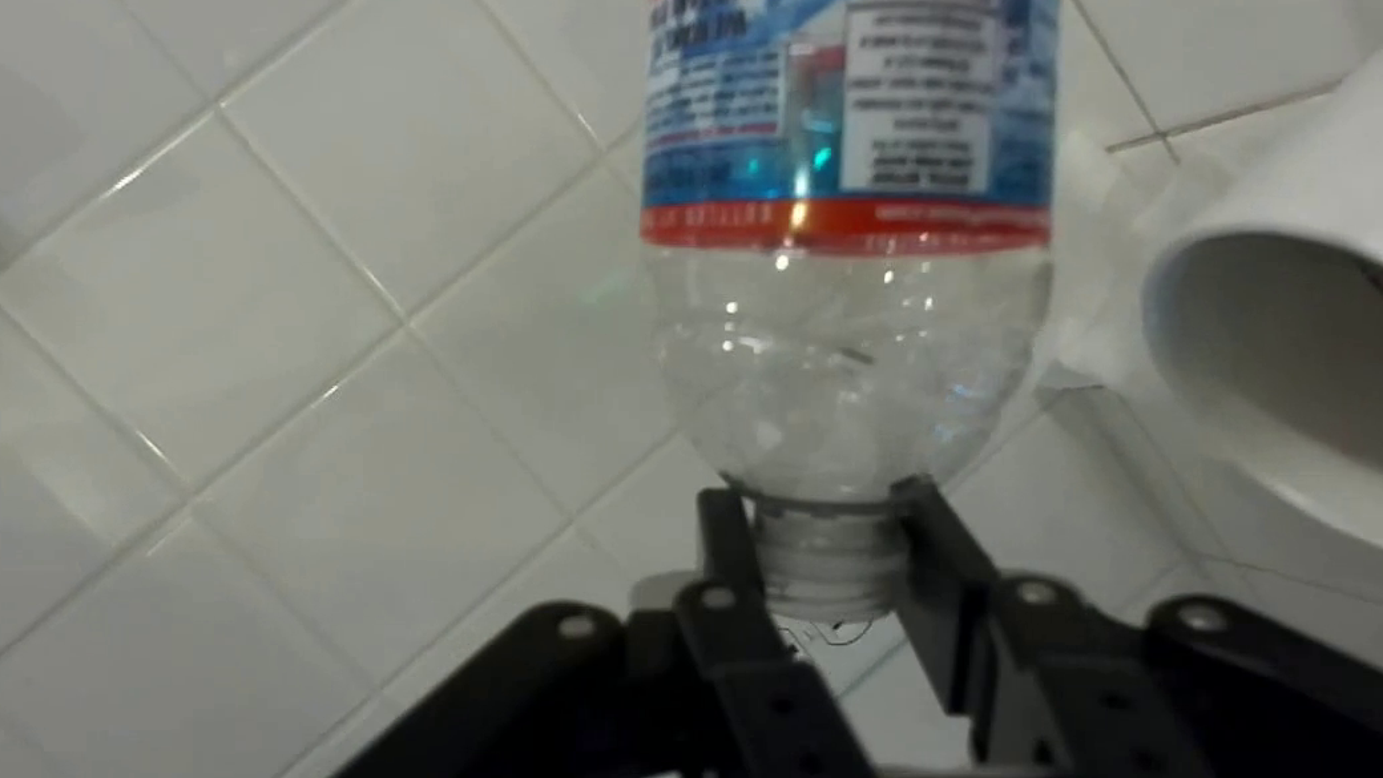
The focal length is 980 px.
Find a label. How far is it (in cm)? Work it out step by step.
Location: (849, 80)
Edge pixels: (648, 98), (1053, 98)
Size in pixels = 1053 - 648 = 405 px
Physical size: about 5.7 cm
Distance = focal length * physical size / size in pixels = 980 * 5.7 / 405 = 13.8 cm
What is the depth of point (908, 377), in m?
0.140
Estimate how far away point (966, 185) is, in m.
0.131
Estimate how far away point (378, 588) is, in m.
0.403
